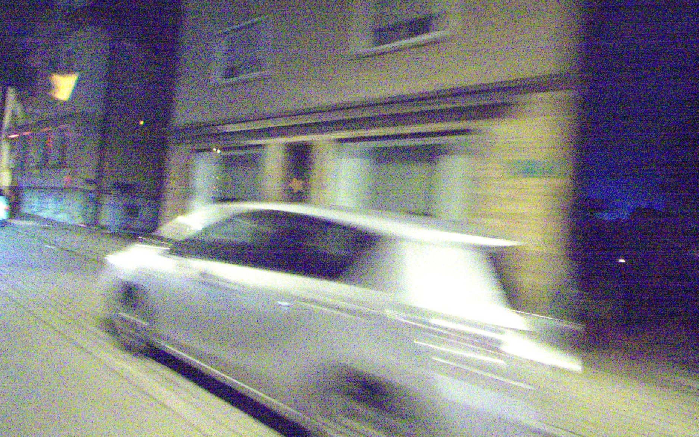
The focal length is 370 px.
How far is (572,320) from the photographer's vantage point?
8.87m

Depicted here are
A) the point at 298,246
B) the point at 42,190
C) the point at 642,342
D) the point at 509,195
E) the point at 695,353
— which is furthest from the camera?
the point at 42,190

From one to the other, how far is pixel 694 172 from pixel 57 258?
1100 inches

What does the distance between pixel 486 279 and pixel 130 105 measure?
1675 centimetres

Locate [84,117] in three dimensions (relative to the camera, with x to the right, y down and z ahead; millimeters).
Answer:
(-9705, -3543, 13644)

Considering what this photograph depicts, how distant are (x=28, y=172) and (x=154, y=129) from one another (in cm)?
610

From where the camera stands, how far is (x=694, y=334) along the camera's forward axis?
8.59 m

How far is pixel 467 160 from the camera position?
6240 millimetres

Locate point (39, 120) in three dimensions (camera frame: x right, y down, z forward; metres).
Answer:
(-13.43, -4.10, 16.14)

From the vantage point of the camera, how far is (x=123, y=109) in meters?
14.7

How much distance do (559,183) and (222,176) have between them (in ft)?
23.6

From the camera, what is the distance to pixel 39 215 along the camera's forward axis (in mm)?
15157

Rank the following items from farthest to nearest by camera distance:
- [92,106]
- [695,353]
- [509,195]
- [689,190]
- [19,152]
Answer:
[689,190]
[19,152]
[92,106]
[695,353]
[509,195]

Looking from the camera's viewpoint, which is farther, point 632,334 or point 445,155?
point 632,334

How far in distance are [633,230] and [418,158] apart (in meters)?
63.5

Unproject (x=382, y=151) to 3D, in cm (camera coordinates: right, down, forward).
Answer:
(65, -126, 734)

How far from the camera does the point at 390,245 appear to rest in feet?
7.36

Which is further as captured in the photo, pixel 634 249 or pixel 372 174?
pixel 634 249

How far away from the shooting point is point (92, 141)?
545 inches

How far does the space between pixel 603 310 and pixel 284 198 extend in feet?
28.7

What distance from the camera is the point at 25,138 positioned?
17176 millimetres

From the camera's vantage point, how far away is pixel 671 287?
1694 centimetres

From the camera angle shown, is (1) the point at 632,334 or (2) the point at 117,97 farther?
(2) the point at 117,97
